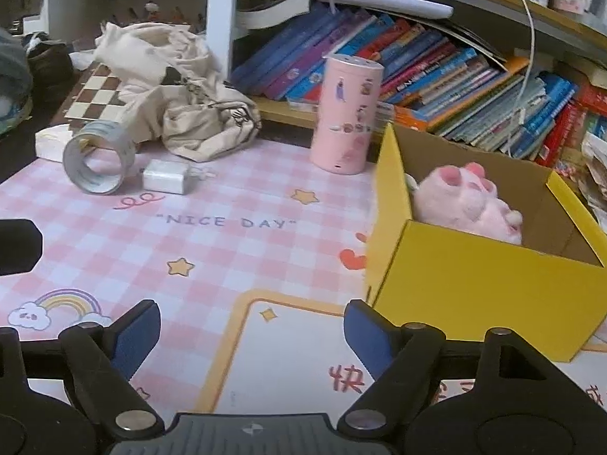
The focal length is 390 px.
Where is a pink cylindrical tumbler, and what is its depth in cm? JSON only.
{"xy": [351, 83], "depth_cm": 48.5}
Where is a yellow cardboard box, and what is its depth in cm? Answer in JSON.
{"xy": [555, 286], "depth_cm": 23.9}
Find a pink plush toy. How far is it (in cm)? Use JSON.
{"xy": [459, 199], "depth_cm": 29.0}
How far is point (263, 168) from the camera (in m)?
0.55
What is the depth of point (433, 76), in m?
0.59
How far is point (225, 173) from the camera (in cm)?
52.8
